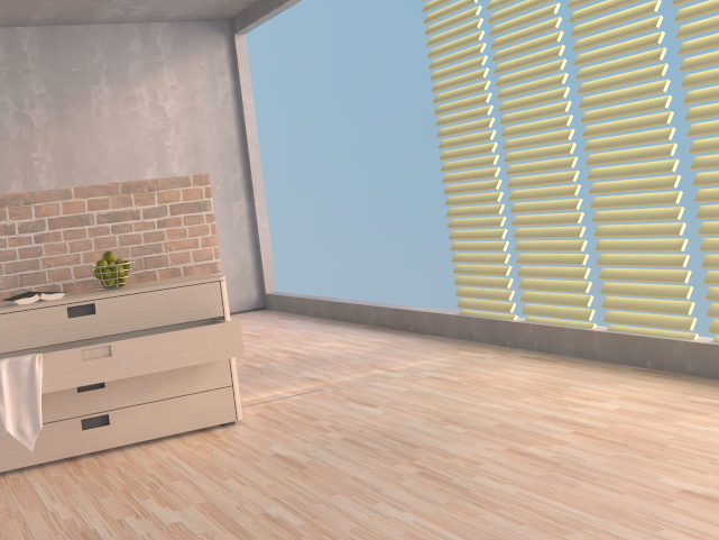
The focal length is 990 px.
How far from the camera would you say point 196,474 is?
3.44 m

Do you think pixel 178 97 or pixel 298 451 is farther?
pixel 178 97

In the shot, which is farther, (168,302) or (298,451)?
(168,302)

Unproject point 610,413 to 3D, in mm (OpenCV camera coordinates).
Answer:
(895, 510, 3567)

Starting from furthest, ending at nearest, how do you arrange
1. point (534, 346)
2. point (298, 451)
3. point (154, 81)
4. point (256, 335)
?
point (154, 81) > point (256, 335) > point (534, 346) > point (298, 451)

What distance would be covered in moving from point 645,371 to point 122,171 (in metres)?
5.04

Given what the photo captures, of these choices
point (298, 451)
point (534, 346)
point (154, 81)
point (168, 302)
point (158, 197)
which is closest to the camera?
point (298, 451)

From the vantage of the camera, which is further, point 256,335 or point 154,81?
point 154,81

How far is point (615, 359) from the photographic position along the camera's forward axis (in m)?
4.43

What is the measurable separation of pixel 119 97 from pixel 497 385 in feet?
15.9

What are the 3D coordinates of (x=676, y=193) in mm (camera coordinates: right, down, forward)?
(1282, -308, 3995)

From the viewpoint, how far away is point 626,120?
4198mm

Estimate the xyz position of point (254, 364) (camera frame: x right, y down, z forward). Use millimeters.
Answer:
(-593, 528, 5643)

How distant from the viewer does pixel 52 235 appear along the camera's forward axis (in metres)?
4.23

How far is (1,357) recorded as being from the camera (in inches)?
152

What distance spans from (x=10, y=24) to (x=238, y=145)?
6.65 ft

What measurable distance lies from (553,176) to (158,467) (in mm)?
2282

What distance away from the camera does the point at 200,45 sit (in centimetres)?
823

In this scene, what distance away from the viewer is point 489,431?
353 cm

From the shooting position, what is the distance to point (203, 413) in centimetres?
406

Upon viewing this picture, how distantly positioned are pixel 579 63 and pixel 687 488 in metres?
2.27

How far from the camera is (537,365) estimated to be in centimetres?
461

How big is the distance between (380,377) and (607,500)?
86.0 inches
